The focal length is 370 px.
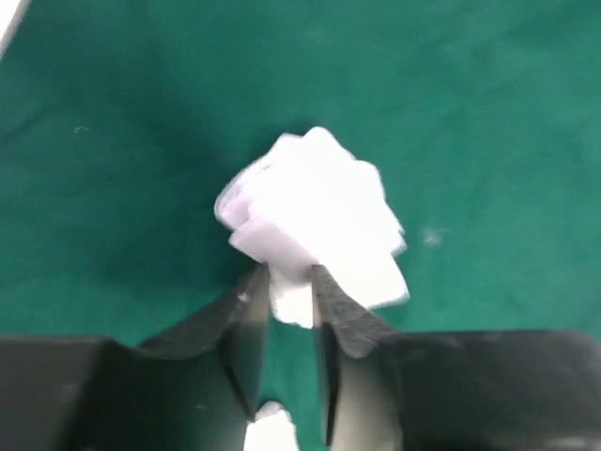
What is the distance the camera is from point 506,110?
0.481ft

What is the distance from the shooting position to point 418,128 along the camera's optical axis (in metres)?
0.138

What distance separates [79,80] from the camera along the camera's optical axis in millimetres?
99

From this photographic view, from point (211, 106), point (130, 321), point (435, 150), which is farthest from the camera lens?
point (435, 150)

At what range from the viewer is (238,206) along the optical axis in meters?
0.122

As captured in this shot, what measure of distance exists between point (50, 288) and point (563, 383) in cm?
14.1

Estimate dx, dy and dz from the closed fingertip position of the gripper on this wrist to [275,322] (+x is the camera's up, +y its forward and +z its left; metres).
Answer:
(-0.023, 0.009, 0.006)

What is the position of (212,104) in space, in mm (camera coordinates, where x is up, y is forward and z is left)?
(39, 112, 28)

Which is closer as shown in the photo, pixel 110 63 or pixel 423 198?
pixel 110 63

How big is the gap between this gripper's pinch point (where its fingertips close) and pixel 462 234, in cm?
8.3

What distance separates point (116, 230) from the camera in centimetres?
12.0

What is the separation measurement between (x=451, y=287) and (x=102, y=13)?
0.176 meters

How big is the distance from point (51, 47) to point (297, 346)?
14.0 centimetres

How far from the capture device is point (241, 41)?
10.7 centimetres

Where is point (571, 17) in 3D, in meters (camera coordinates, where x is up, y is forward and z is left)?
(0.080, 0.137, -0.101)

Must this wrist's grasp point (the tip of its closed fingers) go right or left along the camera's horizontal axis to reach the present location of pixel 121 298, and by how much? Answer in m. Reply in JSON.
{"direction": "left", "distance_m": 0.060}

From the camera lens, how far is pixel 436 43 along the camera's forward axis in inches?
4.94

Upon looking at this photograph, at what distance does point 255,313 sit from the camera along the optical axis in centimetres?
11.2

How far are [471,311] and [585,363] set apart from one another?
0.581 feet

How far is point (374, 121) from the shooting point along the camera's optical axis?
13.1cm

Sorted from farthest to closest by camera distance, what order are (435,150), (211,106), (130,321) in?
(435,150)
(211,106)
(130,321)

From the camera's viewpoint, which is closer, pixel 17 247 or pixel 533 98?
pixel 17 247

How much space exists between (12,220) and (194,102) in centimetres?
6.6

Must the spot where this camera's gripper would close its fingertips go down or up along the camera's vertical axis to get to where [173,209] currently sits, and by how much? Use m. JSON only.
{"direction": "up", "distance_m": 0.024}

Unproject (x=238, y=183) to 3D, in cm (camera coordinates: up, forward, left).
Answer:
(1.6, 12.4, 2.2)

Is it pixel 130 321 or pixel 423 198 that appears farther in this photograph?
pixel 423 198

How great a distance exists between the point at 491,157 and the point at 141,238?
0.142m
